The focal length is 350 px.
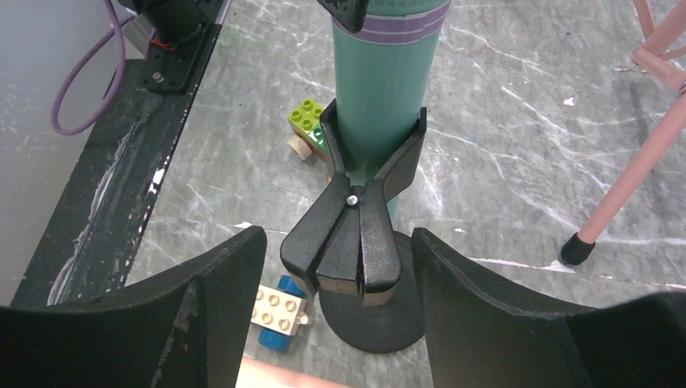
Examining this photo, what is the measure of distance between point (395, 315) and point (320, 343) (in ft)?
0.236

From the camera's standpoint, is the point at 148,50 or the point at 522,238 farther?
the point at 148,50

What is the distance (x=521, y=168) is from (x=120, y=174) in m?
0.447

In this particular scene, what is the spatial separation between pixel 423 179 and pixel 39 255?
1.404 feet

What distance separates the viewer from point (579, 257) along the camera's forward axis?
0.297 metres

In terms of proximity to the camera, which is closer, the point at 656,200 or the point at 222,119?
the point at 656,200

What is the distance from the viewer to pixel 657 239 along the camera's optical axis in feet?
1.014

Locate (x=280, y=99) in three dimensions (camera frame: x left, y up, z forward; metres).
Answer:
(0.083, 0.112, 0.421)

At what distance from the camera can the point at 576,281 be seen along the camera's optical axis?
12.04 inches

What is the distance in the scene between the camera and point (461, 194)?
0.348 meters

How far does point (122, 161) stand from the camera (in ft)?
1.368

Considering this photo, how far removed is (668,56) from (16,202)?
27.89 inches

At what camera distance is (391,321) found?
1.019 feet

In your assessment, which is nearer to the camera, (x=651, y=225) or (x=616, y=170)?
(x=651, y=225)

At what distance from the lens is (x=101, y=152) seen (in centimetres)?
42.3

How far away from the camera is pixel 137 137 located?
1.400ft

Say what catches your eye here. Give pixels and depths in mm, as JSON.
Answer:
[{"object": "green microphone", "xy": [387, 90], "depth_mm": 136}]

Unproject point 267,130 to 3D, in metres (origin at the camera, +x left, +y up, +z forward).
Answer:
(0.095, 0.072, 0.408)
